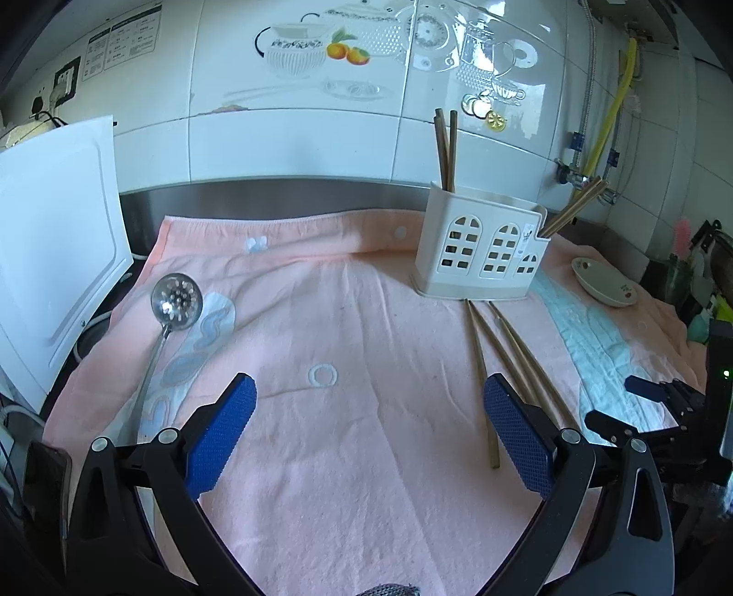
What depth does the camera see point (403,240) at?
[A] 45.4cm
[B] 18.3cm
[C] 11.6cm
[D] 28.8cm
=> A
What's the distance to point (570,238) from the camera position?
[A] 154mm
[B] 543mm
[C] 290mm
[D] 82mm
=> B
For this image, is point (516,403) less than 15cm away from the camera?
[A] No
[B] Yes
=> B
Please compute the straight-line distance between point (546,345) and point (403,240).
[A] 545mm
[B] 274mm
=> B
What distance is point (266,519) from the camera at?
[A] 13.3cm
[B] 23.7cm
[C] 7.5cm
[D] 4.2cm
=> A
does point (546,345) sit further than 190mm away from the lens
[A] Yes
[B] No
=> A
